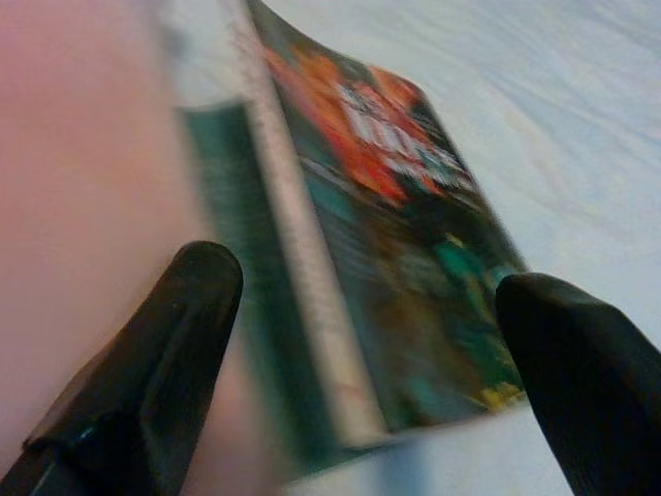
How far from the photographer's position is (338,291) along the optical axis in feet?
0.412

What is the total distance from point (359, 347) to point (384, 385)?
0.49 inches

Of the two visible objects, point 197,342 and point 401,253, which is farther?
point 401,253

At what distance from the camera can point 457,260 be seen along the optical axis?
0.184 m

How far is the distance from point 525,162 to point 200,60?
219 mm

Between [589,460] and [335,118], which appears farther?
[335,118]

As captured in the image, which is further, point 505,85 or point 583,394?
point 505,85

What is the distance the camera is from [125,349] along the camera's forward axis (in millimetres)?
62

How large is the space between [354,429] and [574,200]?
232 millimetres

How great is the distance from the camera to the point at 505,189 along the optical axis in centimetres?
25.9

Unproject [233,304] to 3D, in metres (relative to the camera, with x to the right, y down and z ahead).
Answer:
(-0.021, 0.011, 0.087)

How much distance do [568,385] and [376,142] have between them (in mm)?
148

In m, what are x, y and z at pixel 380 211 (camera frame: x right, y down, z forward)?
(0.018, -0.015, 0.167)

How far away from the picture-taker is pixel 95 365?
0.199 ft

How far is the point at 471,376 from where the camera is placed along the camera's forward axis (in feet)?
0.472

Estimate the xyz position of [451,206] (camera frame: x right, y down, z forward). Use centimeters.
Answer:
(5.9, -2.2, 21.2)

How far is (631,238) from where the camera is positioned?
25.9 cm

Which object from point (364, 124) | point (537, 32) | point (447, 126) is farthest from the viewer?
point (537, 32)

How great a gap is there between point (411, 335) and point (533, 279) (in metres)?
0.054

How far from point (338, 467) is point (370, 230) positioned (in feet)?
0.276

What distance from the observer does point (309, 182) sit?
0.478ft

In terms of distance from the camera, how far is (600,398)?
65mm

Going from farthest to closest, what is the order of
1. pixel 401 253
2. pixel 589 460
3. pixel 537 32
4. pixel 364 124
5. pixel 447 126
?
pixel 537 32, pixel 447 126, pixel 364 124, pixel 401 253, pixel 589 460
